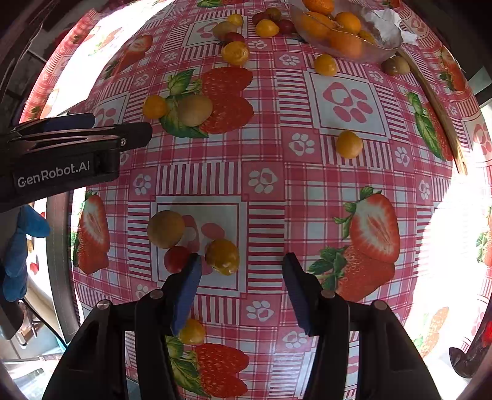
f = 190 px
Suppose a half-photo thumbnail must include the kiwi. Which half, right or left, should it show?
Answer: Left
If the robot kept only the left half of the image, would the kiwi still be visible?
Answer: Yes
